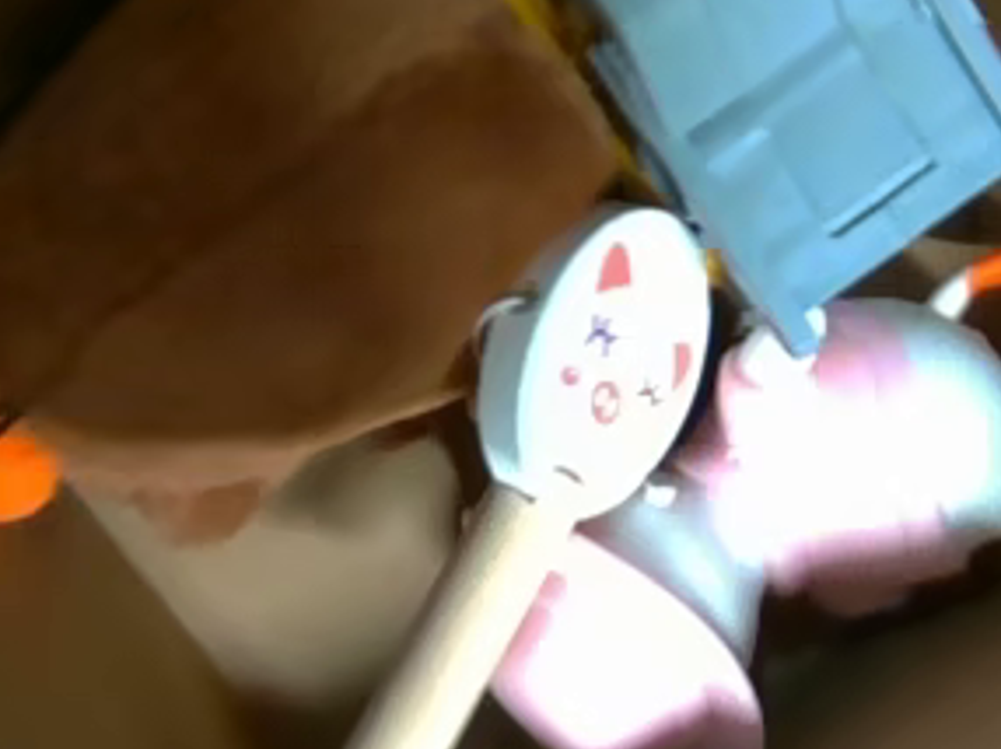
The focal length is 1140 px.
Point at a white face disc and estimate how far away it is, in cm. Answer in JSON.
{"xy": [533, 488], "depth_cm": 17.1}
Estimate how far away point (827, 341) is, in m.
0.181
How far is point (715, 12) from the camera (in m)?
0.152
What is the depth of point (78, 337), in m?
0.158
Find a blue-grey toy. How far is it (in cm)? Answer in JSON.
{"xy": [796, 71], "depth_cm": 15.7}
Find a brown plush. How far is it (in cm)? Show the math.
Location: (253, 232)
Endpoints: (95, 28), (449, 396)
Size in pixels = √((449 − 95)² + (396 − 28)²) = 511 px
True size ≈ 7.2 cm
Distance from the camera = focal length × true size / size in pixels = 1140 × 7.2 / 511 = 16.1 cm
